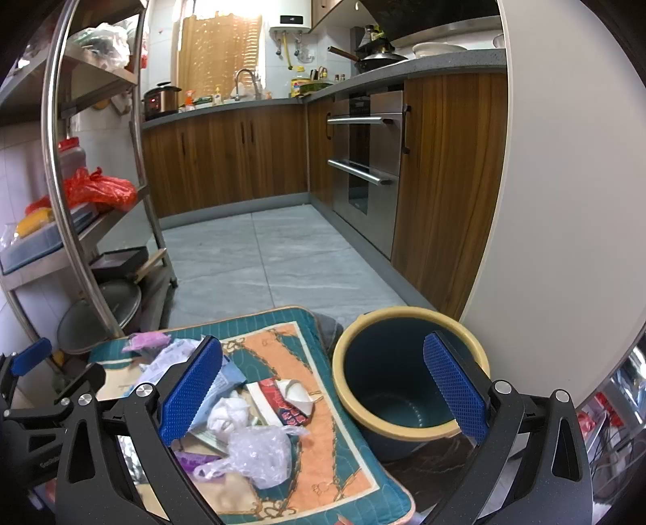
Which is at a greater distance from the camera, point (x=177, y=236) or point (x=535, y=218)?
Farther: point (x=177, y=236)
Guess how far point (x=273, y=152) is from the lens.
The depth is 5.0 feet.
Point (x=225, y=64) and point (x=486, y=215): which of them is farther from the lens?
Farther: point (x=225, y=64)
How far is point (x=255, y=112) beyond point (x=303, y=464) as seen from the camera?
Point (x=255, y=112) is 3.6 feet farther back.
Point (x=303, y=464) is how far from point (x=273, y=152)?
That's roughly 5.5 feet.
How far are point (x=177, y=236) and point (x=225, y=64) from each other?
5.0 feet
